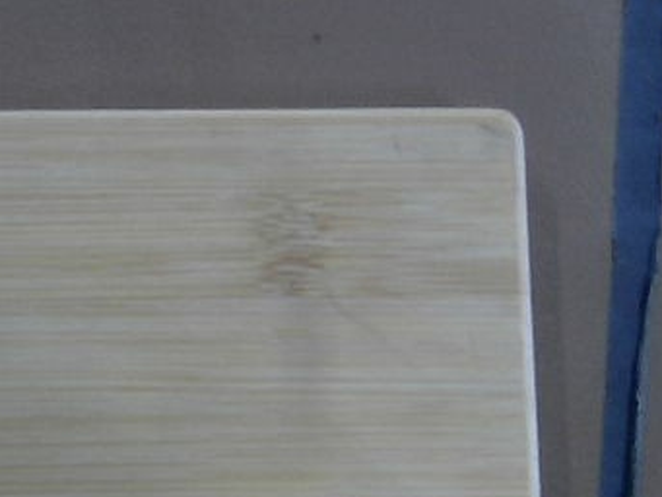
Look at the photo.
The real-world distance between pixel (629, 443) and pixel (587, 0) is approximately 8.9 centimetres.
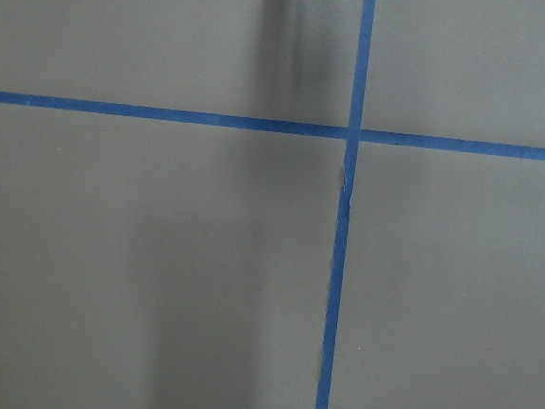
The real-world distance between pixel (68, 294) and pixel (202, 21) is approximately 26.3 centimetres.
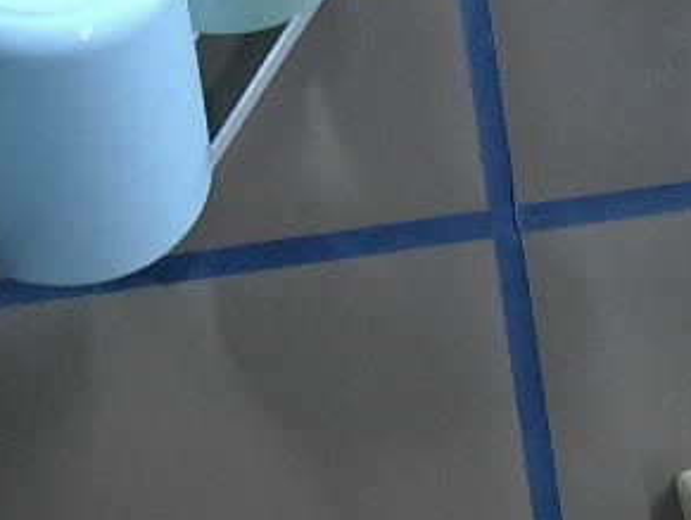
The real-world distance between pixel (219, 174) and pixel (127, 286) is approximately 4.9 centimetres.
